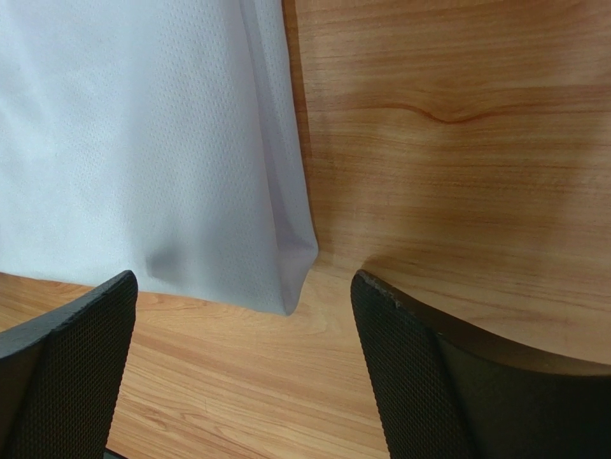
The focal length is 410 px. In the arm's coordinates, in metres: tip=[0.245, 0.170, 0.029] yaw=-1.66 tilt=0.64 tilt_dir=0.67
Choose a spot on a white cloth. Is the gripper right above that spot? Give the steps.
White cloth: at (83, 118)
Where the gripper would land: (247, 275)
Offset right in the image ≈ -0.068 m
Offset up in the image ≈ 0.052 m
Image right, in the arm's axes = (cos(yaw), sin(yaw)) = (cos(-1.66), sin(-1.66)) = (-0.089, -0.996)
Image up, in the arm's axes = (-sin(yaw), cos(yaw)) = (0.996, -0.089)
Move = offset right × image right + offset up × image up = -0.068 × (-0.089, -0.996) + 0.052 × (0.996, -0.089) = (0.058, 0.063) m
New position = tip + move = (0.245, 0.170) + (0.058, 0.063) = (0.303, 0.233) m
Length of the move = √(0.058² + 0.063²) = 0.086 m
Lined up (within 0.02 m)? 0.086 ≥ 0.02, so no
